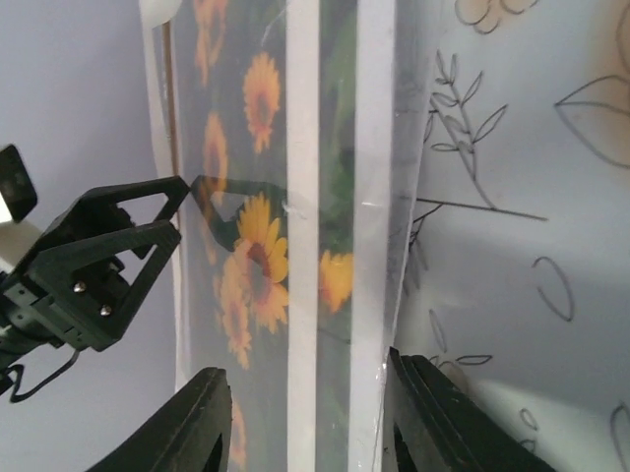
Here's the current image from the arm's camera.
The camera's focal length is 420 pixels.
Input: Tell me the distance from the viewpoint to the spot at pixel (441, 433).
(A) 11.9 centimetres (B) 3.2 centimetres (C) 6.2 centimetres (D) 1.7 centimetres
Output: C
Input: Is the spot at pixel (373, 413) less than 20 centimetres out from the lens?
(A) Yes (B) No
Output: A
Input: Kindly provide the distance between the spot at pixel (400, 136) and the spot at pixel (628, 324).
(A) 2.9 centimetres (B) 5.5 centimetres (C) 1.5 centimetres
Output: B
